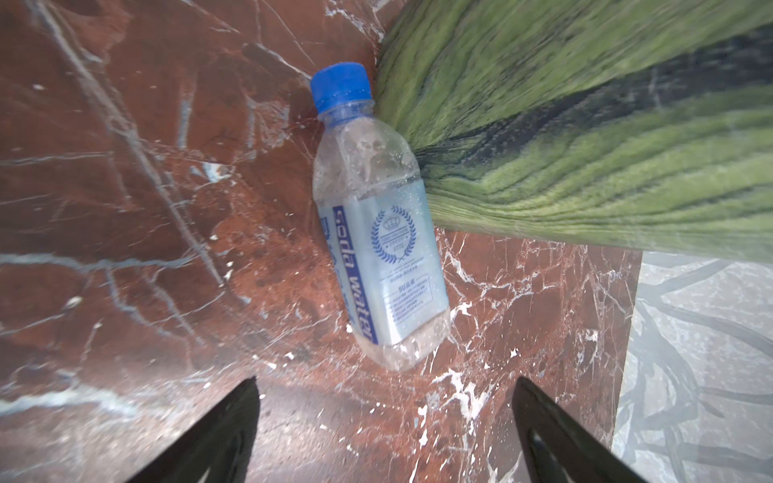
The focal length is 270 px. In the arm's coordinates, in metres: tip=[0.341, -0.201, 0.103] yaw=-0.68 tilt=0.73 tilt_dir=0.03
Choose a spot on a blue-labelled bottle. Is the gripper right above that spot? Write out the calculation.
Blue-labelled bottle: at (368, 185)
Where the gripper would land: (297, 324)
Offset right in the picture ≈ 0.019 m
Offset up in the picture ≈ 0.076 m
Picture right, in the arm's axes = (cos(yaw), sin(yaw)) = (cos(-0.68), sin(-0.68)) = (0.778, -0.629)
Picture up, in the arm's axes = (-sin(yaw), cos(yaw)) = (0.629, 0.778)
Move = offset right * picture right + offset up * picture up = 0.019 * (0.778, -0.629) + 0.076 * (0.629, 0.778) = (0.063, 0.047) m
Goal = tip + move = (0.341, -0.201) + (0.063, 0.047) = (0.404, -0.154) m
Length of the move = sqrt(0.063^2 + 0.047^2) = 0.079 m
Lined up (within 0.02 m)? 0.079 >= 0.02, so no
